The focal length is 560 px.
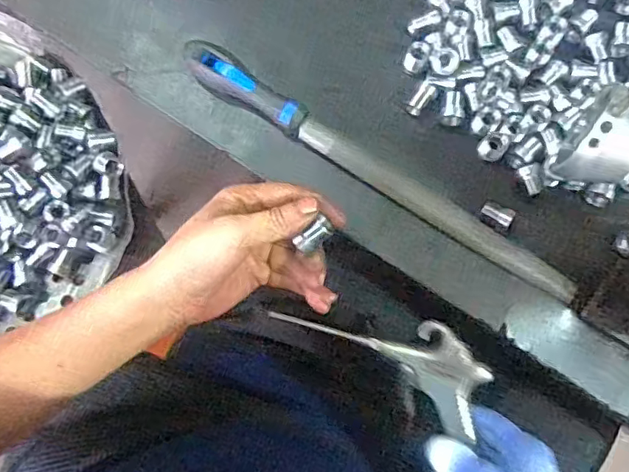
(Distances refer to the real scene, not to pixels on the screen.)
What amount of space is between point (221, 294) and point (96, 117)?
250 millimetres

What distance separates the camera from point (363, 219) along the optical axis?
1.491ft

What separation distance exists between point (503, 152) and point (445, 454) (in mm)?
234

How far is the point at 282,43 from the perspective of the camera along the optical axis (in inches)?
18.89

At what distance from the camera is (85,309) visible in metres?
0.342

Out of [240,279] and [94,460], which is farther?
[94,460]

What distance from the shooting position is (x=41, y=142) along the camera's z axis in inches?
18.98

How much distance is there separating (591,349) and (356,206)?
8.36 inches

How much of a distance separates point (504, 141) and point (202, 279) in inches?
10.46

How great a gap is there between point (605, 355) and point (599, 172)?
210mm

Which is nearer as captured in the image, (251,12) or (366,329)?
(251,12)

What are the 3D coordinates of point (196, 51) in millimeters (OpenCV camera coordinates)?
(-95, -149, 450)

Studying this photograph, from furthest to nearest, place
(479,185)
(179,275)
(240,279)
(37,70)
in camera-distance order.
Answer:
(37,70), (479,185), (240,279), (179,275)

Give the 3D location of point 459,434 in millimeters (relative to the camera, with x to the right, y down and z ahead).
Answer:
(106, 144, 406)

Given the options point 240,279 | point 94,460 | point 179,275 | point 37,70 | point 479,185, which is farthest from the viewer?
point 37,70

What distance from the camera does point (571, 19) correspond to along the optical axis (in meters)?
0.467

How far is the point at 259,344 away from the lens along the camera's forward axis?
50.5cm

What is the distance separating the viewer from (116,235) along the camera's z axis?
49.2 centimetres

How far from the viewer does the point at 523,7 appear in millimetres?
468

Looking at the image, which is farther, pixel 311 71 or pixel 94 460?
pixel 311 71

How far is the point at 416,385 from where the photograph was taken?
41.4cm

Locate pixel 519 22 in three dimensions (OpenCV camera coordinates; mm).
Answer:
(172, -179, 467)
